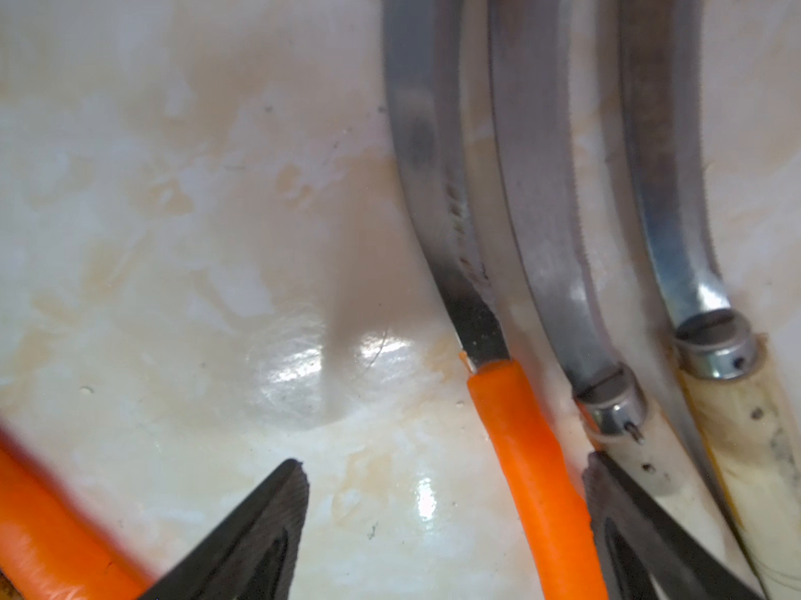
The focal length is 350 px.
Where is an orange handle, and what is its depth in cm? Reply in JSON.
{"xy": [552, 508], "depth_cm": 10.8}
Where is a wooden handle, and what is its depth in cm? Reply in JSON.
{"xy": [741, 410], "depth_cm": 8.8}
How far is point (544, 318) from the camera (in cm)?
8.8
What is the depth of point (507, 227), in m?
0.09
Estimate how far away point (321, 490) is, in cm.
11.9
